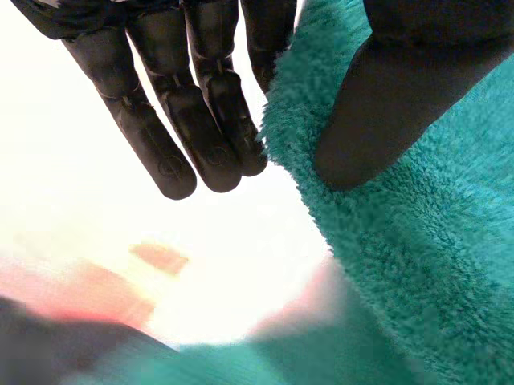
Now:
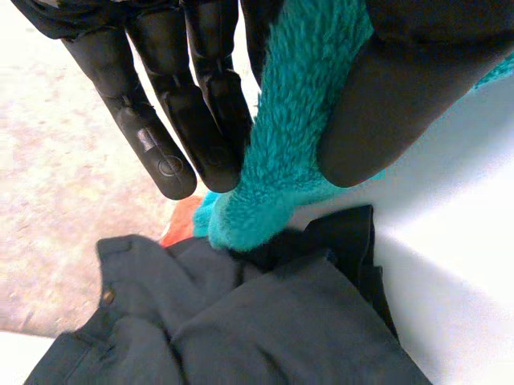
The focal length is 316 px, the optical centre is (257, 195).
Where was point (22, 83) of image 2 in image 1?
out of view
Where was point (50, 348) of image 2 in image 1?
out of view
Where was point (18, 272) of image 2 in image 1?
out of view
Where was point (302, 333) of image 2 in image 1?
out of view
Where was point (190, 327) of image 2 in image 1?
out of view
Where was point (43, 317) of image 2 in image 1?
out of view
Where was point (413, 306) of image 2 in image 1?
out of view
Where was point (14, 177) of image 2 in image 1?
out of view
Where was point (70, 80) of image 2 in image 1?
[12, 108]
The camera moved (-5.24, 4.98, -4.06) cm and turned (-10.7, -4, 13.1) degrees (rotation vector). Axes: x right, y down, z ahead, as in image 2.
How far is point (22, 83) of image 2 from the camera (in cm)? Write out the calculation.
In image 1: out of view, so can't triangulate
Estimated depth ≈ 44.6 cm
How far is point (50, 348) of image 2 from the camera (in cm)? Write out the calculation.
In image 1: out of view, so can't triangulate
Estimated depth ≈ 32.1 cm
